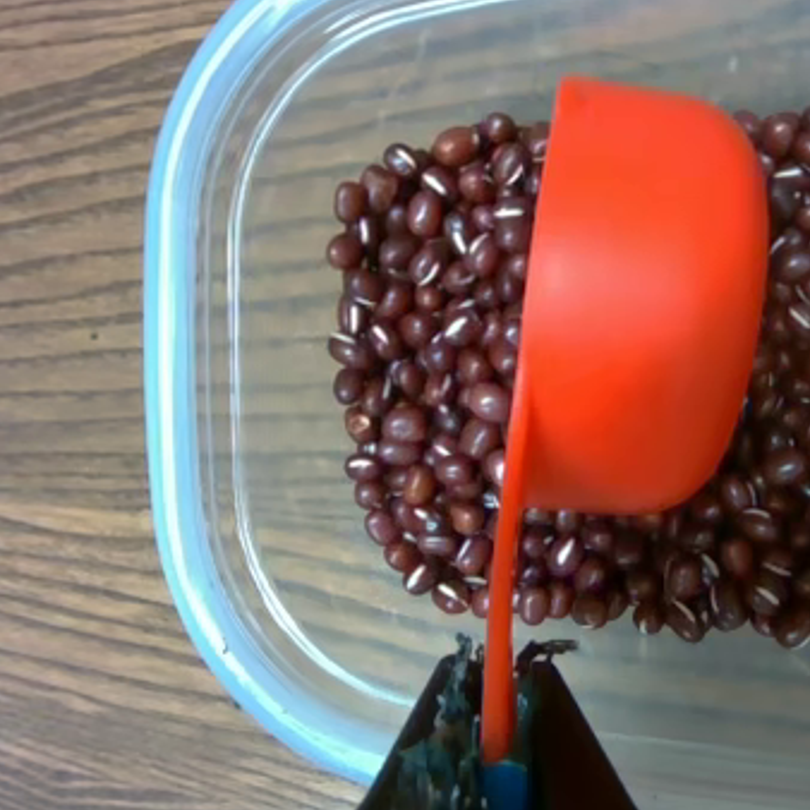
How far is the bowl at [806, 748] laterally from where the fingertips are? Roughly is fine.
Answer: 6 cm right
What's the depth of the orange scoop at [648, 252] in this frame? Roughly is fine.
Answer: about 9 cm
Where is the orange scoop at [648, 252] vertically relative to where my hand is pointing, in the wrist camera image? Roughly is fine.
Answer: 5 cm up
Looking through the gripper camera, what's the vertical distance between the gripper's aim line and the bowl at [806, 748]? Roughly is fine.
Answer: 6 cm down
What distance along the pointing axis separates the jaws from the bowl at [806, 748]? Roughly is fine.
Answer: about 4 cm
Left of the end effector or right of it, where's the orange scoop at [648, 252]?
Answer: right
